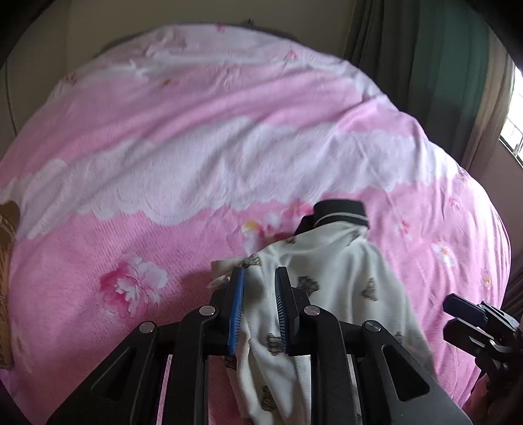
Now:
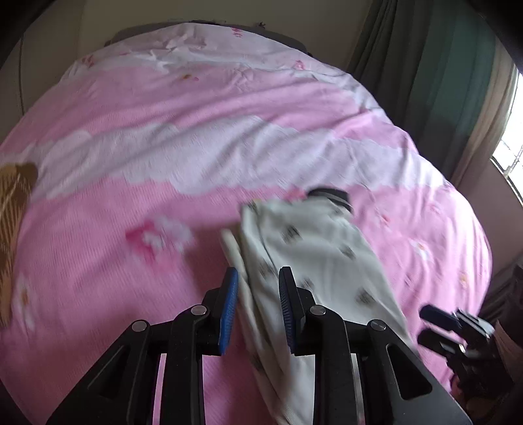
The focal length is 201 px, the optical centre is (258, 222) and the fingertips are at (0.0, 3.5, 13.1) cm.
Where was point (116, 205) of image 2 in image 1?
[87, 245]
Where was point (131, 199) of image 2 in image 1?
[102, 237]
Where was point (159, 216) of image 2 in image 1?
[133, 256]
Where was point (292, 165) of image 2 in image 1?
[291, 172]
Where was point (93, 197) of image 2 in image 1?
[65, 237]
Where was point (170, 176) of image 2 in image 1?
[143, 204]
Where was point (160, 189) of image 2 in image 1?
[133, 221]
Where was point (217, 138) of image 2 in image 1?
[197, 149]
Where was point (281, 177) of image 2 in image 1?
[279, 187]
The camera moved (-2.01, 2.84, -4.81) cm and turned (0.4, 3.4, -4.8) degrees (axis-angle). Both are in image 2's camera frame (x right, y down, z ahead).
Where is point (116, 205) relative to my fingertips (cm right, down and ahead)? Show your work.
In image 1: (87, 245)
Lens distortion: too large to triangulate
Depth by eye: about 17.8 cm
Right of the camera: about -15.5 cm
Down from the camera: about -1.8 cm
From the fingertips = (right, down, depth) - fingertips = (-15.5, -1.8, 17.8) - (0.0, 3.5, 13.1) = (-15.5, -5.3, 4.7) cm
Between the fingers? no
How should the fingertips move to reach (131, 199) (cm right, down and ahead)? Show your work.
In image 1: (102, 237)
Lens distortion: too large to triangulate
Depth by eye: about 18.9 cm
Right of the camera: about -14.1 cm
Down from the camera: about -2.5 cm
From the fingertips = (right, down, depth) - fingertips = (-14.1, -2.5, 18.9) - (0.0, 3.5, 13.1) = (-14.1, -6.0, 5.8) cm
Between the fingers? no
